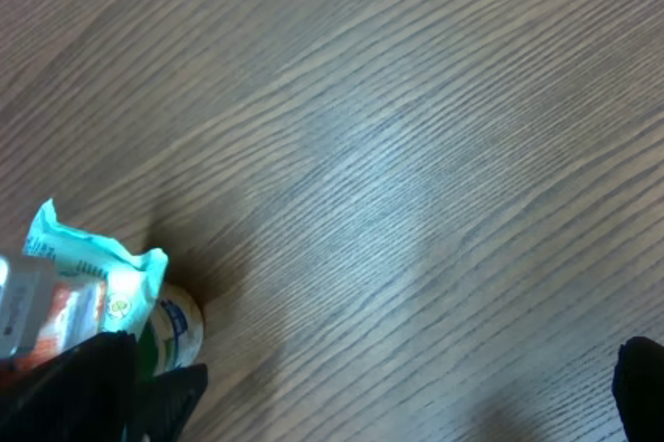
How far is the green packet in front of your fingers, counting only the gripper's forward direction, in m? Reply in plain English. Ignoring sideways offset, the green packet is ahead of the fingertips along the gripper's axis by 0.133 meters.
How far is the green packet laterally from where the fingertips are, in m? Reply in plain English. The lateral shift required before the jaws line up with the green packet is 0.142 meters left.
